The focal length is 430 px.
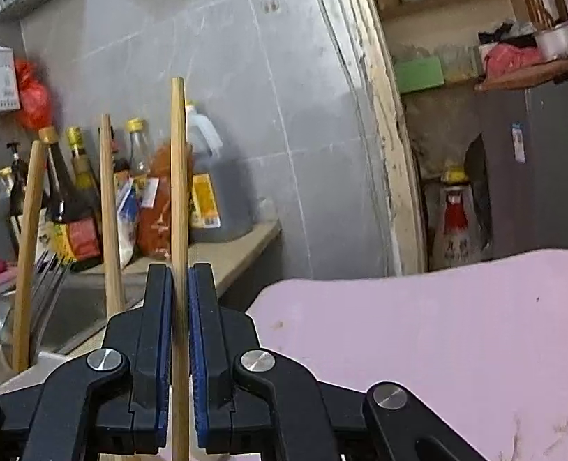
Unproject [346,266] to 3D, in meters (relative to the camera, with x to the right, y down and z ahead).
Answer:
(0.117, 0.067, 0.792)

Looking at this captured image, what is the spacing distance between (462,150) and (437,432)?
79.89 inches

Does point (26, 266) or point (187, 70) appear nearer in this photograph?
point (26, 266)

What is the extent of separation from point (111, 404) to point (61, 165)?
0.726m

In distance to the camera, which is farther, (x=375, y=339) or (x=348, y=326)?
(x=348, y=326)

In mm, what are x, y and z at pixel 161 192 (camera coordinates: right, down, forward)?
(-203, -62, 692)

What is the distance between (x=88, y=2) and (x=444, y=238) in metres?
1.489

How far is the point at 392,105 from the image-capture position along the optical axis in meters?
0.689

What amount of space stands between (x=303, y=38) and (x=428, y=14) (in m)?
1.413

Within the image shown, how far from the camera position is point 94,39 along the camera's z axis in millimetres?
776

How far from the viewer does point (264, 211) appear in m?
0.797

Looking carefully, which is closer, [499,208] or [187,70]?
[187,70]

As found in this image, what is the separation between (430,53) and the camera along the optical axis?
1.804 meters

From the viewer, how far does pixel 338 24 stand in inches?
25.96

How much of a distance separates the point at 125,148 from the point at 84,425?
835 millimetres

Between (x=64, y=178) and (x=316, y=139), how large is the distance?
1.491 ft

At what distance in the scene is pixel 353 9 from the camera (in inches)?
25.46

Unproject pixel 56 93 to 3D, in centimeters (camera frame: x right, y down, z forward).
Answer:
(-51.6, -31.1, 84.9)

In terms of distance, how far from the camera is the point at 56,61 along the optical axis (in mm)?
821

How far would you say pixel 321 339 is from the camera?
0.361 m

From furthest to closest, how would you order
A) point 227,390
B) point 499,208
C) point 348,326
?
point 499,208 > point 348,326 > point 227,390

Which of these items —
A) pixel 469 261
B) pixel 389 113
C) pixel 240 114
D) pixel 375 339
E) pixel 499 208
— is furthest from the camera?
pixel 469 261

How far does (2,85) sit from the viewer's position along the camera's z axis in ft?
2.301
